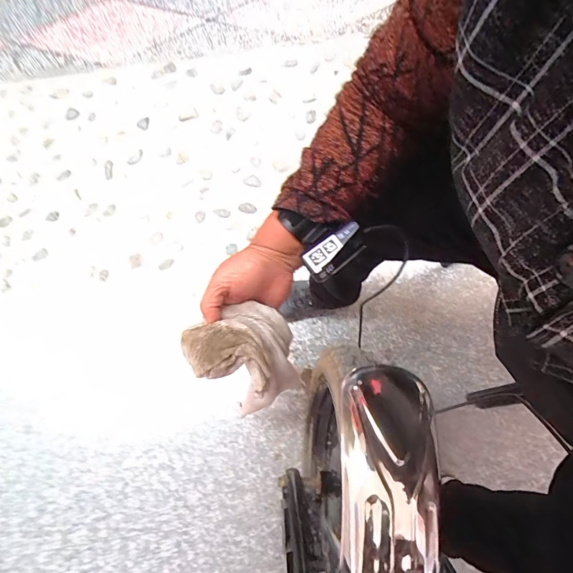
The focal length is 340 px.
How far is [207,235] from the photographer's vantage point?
3.180ft

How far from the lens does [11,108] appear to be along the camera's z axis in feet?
3.280

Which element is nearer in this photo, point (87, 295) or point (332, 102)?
point (87, 295)

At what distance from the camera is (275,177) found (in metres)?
0.995

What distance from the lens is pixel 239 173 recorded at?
98.5 cm

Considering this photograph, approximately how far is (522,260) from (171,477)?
82.2 centimetres

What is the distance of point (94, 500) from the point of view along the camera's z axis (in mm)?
747

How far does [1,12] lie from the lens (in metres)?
1.168

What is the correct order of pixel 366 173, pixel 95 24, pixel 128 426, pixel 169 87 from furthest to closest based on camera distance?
pixel 95 24
pixel 169 87
pixel 128 426
pixel 366 173

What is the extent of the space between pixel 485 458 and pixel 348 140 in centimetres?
78.7

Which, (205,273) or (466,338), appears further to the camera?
(205,273)

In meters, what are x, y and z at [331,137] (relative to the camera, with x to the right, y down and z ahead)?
(0.045, -0.151, 0.342)

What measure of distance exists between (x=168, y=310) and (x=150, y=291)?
71 mm

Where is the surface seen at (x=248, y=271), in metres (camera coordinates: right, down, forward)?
(-0.040, -0.015, 0.356)

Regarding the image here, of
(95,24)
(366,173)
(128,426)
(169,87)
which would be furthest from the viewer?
(95,24)

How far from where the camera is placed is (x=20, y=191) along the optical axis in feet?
3.242

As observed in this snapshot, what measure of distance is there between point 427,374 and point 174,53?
1194 millimetres

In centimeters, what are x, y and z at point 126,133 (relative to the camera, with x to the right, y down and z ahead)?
(-47.7, -45.5, 100.9)

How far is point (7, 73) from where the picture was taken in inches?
41.03

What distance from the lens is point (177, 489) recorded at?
0.754 meters

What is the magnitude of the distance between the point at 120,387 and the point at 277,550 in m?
0.512

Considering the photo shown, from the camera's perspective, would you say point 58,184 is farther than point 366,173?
Yes

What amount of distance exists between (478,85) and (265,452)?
78.5 centimetres
